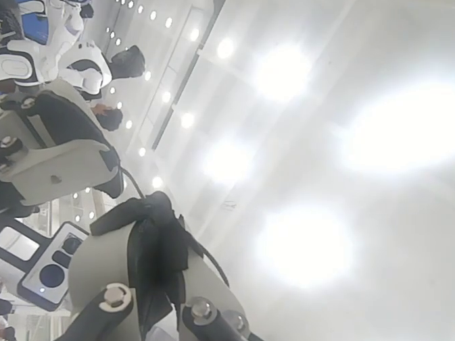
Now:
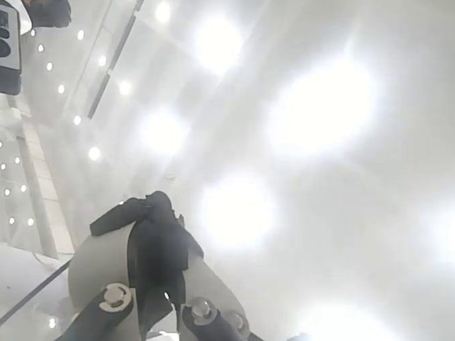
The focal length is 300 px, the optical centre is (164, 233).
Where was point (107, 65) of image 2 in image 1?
[171, 100]
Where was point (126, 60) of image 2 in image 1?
[189, 95]
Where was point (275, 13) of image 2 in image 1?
[343, 38]
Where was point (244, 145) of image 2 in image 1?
[311, 171]
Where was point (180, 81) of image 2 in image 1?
[242, 111]
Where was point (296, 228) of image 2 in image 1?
[374, 260]
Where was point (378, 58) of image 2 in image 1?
out of view
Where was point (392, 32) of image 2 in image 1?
out of view
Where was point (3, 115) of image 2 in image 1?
hidden
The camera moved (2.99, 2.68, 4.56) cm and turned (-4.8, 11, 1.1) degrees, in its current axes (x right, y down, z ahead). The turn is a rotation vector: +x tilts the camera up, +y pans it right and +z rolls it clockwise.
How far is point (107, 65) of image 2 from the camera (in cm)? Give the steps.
In image 1: (171, 100)
Lens distortion: small
Without the rotation = (171, 100) rotated by (4.8, -11, -1.1) degrees = (109, 67)
Disparity in x = 109 − 107 = 2 px, too small to triangulate
Depth by eye ≈ 679.5 cm
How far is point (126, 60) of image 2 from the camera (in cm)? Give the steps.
In image 1: (189, 95)
Lens distortion: small
Without the rotation = (189, 95) rotated by (4.8, -11, -1.1) degrees = (128, 63)
Disparity in y = 63 − 60 = 3 px, too small to triangulate
Depth by eye ≈ 653.9 cm
